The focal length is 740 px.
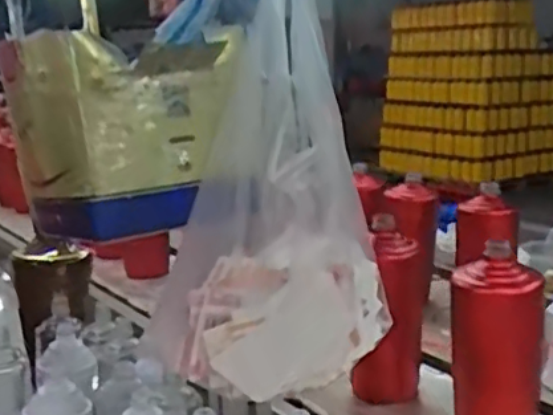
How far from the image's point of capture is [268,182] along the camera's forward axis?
0.522 meters

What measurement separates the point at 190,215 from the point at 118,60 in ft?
0.379

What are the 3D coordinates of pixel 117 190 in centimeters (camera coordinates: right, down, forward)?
(-10.3, -1.1, 49.5)

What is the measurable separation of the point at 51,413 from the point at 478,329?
0.380 m

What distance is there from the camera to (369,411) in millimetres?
768

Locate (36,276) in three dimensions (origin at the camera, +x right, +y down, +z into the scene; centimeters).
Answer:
(-27.6, 8.0, 88.5)

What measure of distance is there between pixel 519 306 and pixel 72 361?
440 millimetres

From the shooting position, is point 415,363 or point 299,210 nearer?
point 299,210

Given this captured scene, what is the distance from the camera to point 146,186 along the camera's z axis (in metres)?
0.526

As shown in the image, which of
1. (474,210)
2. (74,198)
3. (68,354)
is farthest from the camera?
(474,210)

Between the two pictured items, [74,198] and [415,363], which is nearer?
[74,198]

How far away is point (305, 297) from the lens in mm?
547

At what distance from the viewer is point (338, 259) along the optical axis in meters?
0.552

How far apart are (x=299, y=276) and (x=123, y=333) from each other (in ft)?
1.045

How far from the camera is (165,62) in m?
0.515

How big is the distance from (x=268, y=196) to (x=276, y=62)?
0.095 m

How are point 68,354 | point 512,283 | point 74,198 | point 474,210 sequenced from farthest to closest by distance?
point 474,210 → point 68,354 → point 512,283 → point 74,198

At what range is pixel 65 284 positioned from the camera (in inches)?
35.79

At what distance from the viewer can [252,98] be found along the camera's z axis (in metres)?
0.535

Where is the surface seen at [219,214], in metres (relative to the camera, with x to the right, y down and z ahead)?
(-0.040, 0.005, 0.534)

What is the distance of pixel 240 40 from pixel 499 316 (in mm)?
330

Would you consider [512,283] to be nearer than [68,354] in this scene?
Yes

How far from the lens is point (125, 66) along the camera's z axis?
515 millimetres
